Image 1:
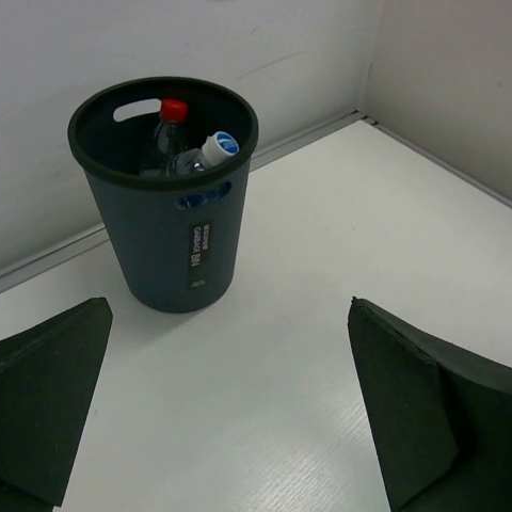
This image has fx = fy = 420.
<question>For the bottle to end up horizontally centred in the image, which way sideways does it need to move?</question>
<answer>right</answer>
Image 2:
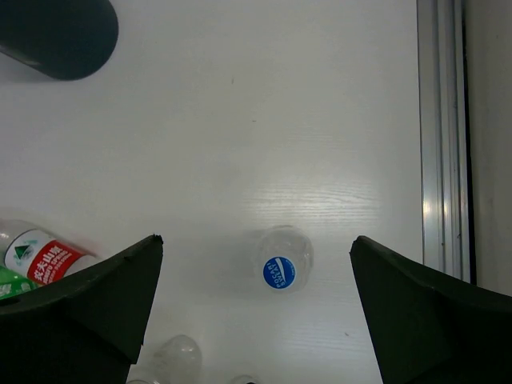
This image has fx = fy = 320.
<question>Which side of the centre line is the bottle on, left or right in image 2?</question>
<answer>left</answer>
